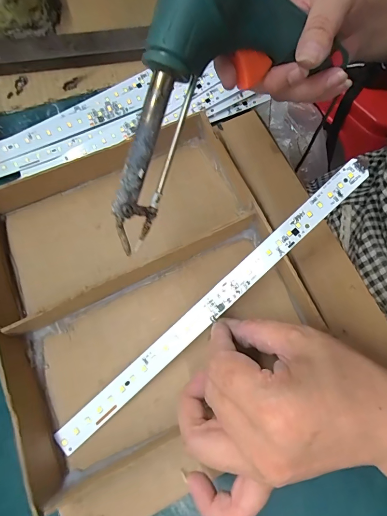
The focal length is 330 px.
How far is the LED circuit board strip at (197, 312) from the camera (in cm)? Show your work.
Edge pixels: (61, 446), (364, 165)
Physical size ≈ 29.2 cm
Apparent size = √((364 − 61)² + (446 − 165)²) = 413 px
Distance from the camera = focal length × physical size ÷ apparent size = 330 × 29.2 ÷ 413 = 23.3 cm
